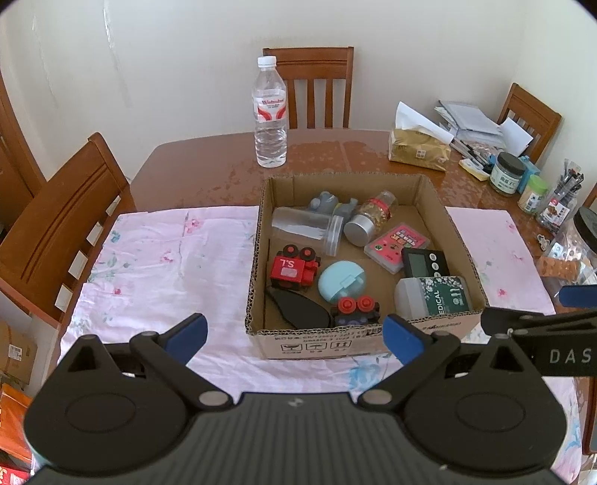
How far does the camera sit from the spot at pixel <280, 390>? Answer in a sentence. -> The camera is separated from the spot at pixel <280, 390> by 0.270 m.
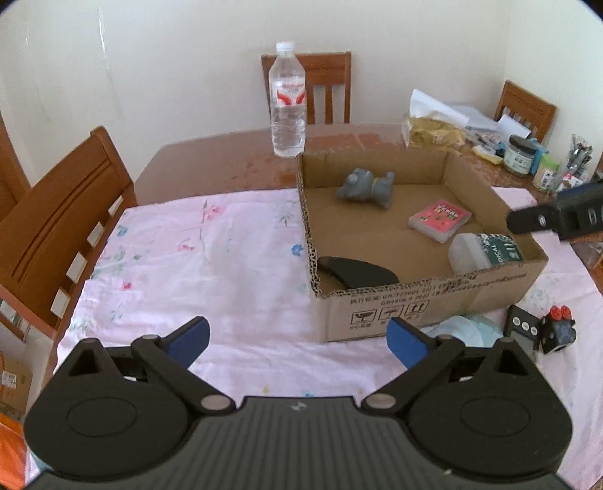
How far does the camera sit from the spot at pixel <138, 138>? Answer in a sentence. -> The camera is separated from the spot at pixel <138, 138> by 1.163 m.
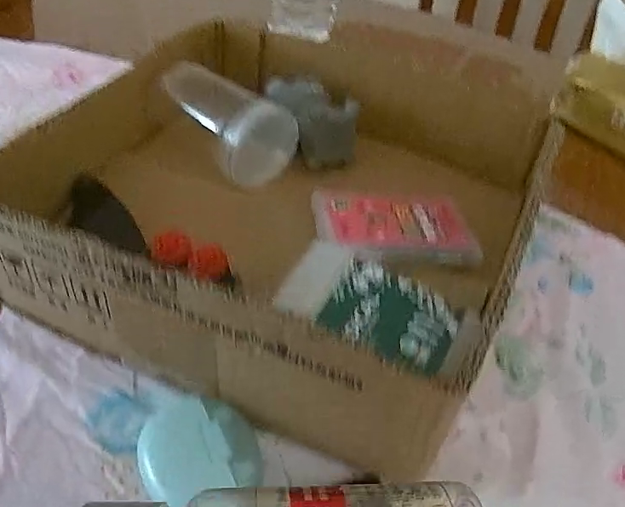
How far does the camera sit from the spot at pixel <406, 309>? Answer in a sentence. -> The camera is separated from the spot at pixel <406, 309> by 0.263 m.
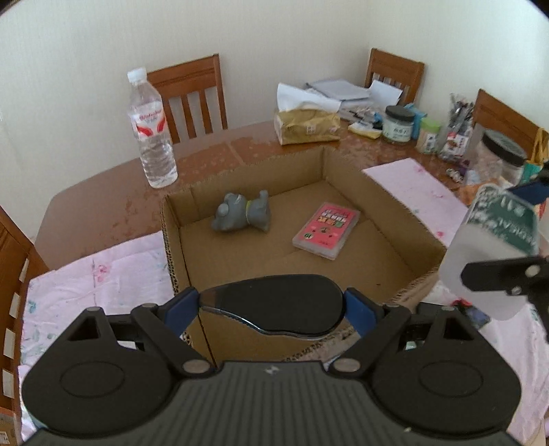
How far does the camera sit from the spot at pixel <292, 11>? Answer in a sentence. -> The camera is separated from the spot at pixel <292, 11> by 0.911 m.
